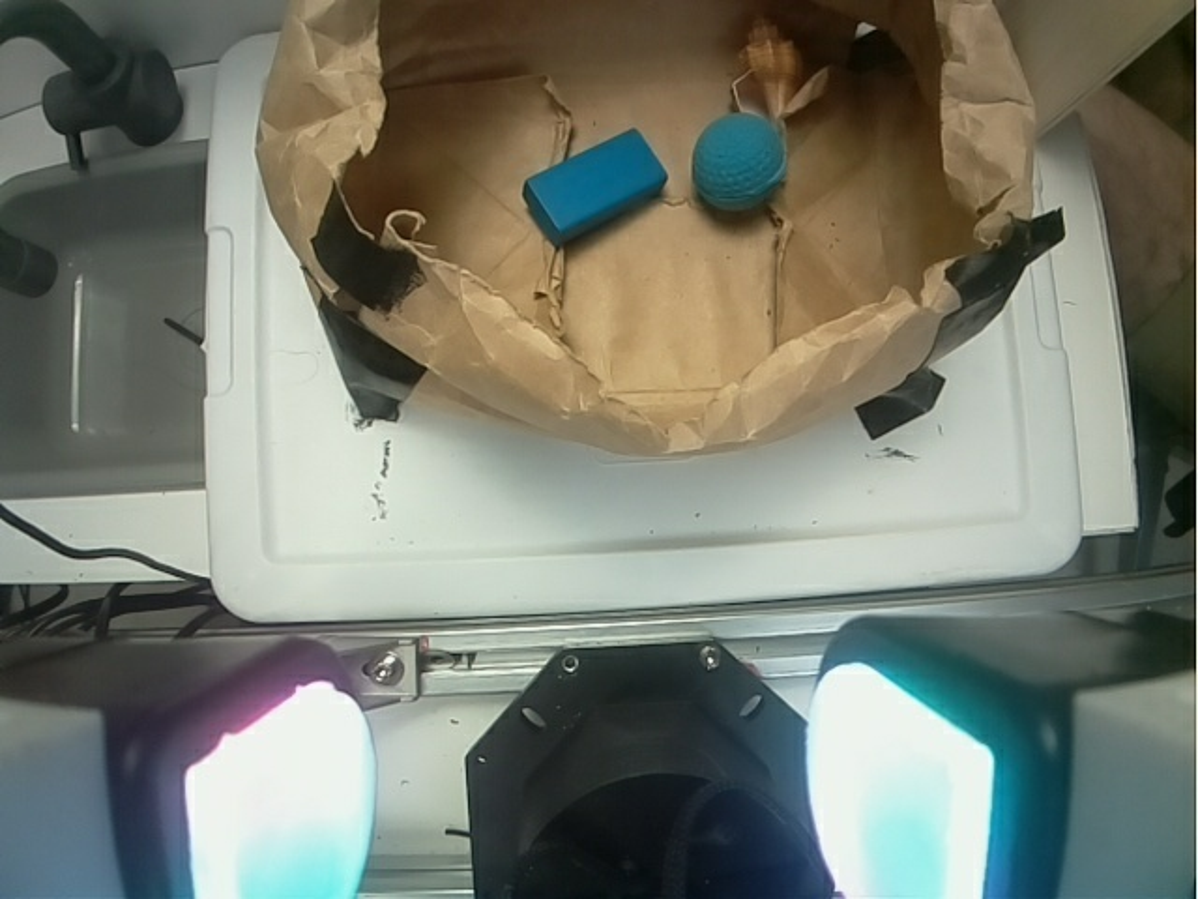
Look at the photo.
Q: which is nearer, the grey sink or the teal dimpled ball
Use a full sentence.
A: Of the grey sink and the teal dimpled ball, the one in front from the camera's view is the teal dimpled ball.
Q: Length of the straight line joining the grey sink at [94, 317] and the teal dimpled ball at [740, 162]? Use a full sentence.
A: The Euclidean distance from the grey sink to the teal dimpled ball measures 32.3 centimeters.
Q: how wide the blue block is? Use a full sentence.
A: The real width of the blue block is roughly 3.2 centimeters.
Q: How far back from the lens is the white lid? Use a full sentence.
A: In this image, the depth of the white lid is roughly 28.0 centimeters.
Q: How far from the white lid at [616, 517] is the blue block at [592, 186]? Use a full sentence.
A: As the crow flies, the blue block to the white lid is 14.9 centimeters.
